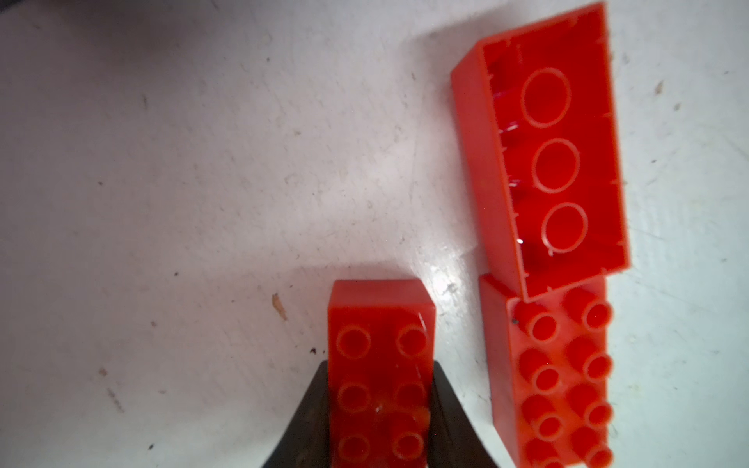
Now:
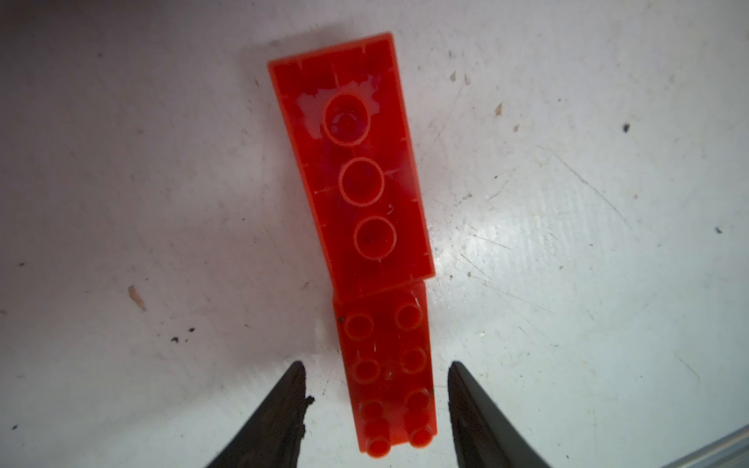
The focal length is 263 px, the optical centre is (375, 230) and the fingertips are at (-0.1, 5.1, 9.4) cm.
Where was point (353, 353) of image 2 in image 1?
[536, 358]
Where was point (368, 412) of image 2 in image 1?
[543, 428]
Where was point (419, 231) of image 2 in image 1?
[616, 217]
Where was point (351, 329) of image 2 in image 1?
[536, 331]
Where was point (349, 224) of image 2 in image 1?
[538, 213]
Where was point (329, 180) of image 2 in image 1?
[515, 165]
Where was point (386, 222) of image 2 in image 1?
[578, 208]
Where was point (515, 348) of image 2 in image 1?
[669, 355]
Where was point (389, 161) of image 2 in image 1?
[582, 142]
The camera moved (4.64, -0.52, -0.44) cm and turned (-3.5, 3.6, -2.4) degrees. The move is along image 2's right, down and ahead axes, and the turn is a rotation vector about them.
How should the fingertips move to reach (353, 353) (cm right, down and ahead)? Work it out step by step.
Match in image 1: (536, 358)
Lens distortion: small
Without the rotation = (536, 358) rotated by (3.5, -3.6, 2.4) degrees = (505, 341)
Shift in x = 505 − 353 = 152 px
Pixels from centre = 505 − 375 = 130 px
Depth = (focal length × move right − pixels from centre × move ahead) / shift = (263 × 4.64 − 130 × (-0.44)) / 152 = (1220.32 − (-57.2)) / 152 = 1277.52 / 152 = 8.4 cm
Right of the camera ≈ -0.7 cm
Down from the camera ≈ 3.7 cm
Offset = (right, down, depth) − fingertips = (-0.7, 3.7, 8.4) − (-0.1, 5.1, 9.4) = (-0.6, -1.4, -1.0) cm
Between the fingers? maybe
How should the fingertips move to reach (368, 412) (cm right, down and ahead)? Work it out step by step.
Match in image 1: (543, 428)
Lens distortion: small
Without the rotation = (543, 428) rotated by (3.5, -3.6, 2.4) degrees = (507, 404)
Shift in x = 507 − 368 = 139 px
Pixels from centre = 507 − 375 = 132 px
Depth = (focal length × move right − pixels from centre × move ahead) / shift = (263 × 4.64 − 132 × (-0.44)) / 139 = (1220.32 − (-58.08)) / 139 = 1278.4 / 139 = 9.2 cm
Right of the camera ≈ -0.2 cm
Down from the camera ≈ 6.0 cm
Offset = (right, down, depth) − fingertips = (-0.2, 6.0, 9.2) − (-0.1, 5.1, 9.4) = (-0.1, 0.9, -0.2) cm
Between the fingers? yes
